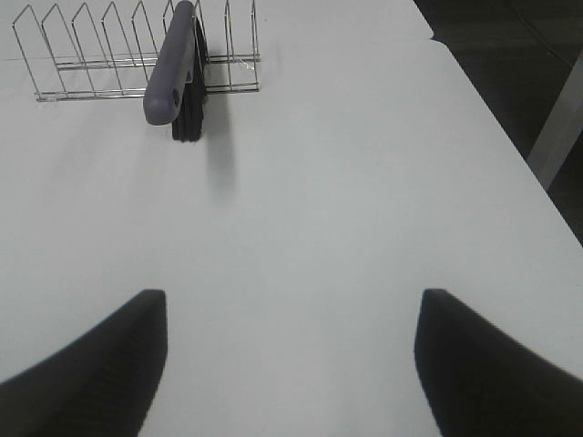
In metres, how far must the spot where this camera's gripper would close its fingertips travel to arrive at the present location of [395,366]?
0.272

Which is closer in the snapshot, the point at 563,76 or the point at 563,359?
the point at 563,359

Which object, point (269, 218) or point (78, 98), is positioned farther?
point (78, 98)

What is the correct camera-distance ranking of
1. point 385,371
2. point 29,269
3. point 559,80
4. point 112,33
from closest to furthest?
point 385,371 < point 29,269 < point 112,33 < point 559,80

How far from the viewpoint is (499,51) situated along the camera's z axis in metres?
2.243

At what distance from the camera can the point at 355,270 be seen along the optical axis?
16.71 inches

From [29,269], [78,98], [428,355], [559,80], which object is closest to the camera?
[428,355]

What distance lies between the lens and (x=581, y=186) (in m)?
1.635

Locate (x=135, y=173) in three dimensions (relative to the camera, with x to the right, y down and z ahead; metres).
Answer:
(-0.178, -0.033, 0.521)

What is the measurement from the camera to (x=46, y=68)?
26.46 inches

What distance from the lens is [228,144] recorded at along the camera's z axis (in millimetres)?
556

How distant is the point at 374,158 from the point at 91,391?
48.3 cm

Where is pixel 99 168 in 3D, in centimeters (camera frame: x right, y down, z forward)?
(-22.0, -3.9, 52.6)

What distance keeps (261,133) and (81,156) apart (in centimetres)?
21.5

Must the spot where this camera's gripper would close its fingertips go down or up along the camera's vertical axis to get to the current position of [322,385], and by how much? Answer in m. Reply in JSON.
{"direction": "down", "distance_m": 0.109}

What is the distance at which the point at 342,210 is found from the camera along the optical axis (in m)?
0.478

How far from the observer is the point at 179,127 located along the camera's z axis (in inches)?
21.79

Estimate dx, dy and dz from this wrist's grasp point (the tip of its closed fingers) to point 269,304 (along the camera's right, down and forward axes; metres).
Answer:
(-0.020, 0.058, 0.281)

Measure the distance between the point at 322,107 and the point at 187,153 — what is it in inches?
7.49

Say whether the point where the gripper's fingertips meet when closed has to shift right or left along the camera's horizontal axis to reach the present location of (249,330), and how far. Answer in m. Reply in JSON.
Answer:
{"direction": "left", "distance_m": 0.036}

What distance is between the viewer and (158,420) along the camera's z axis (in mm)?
337

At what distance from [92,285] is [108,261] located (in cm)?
2.7

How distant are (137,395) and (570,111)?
114.5cm

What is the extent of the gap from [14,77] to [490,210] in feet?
2.155

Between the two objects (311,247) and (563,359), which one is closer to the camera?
(563,359)

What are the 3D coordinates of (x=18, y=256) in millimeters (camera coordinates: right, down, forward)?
(-261, 51, 441)

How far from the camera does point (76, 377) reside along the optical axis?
2.98 inches
